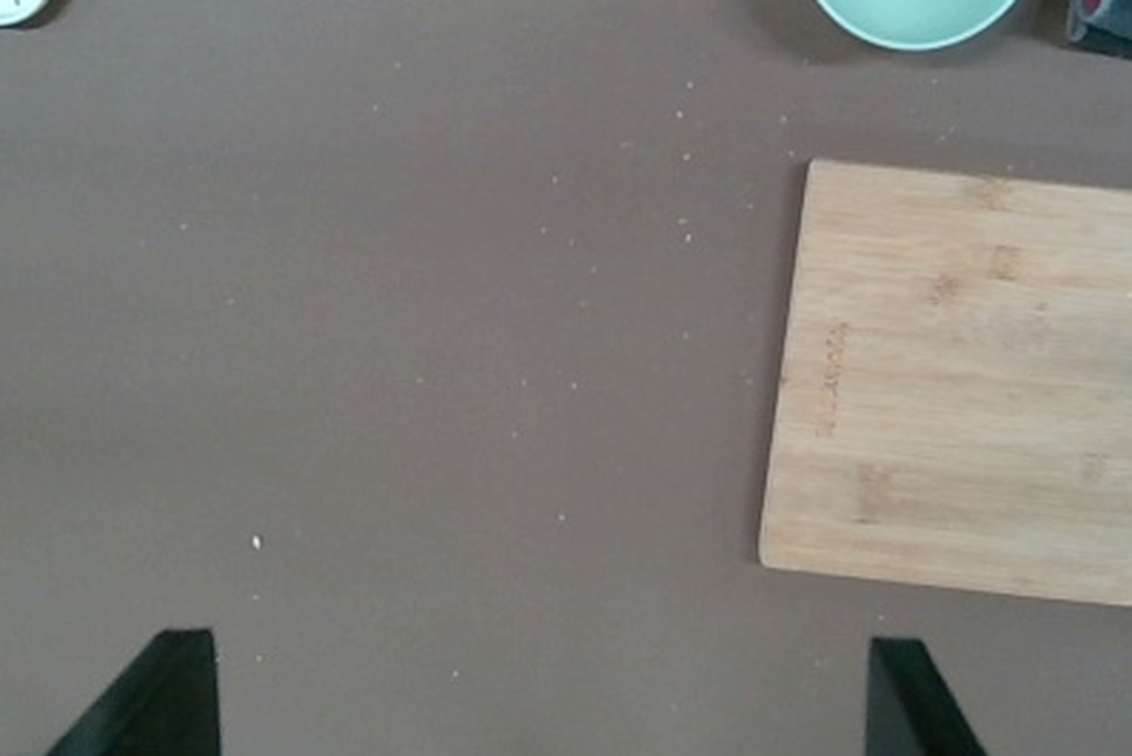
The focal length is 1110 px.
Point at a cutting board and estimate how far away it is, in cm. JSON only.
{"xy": [1050, 383], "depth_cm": 61.3}
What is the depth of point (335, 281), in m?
0.638
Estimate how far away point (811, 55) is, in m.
0.598
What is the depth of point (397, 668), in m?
0.686
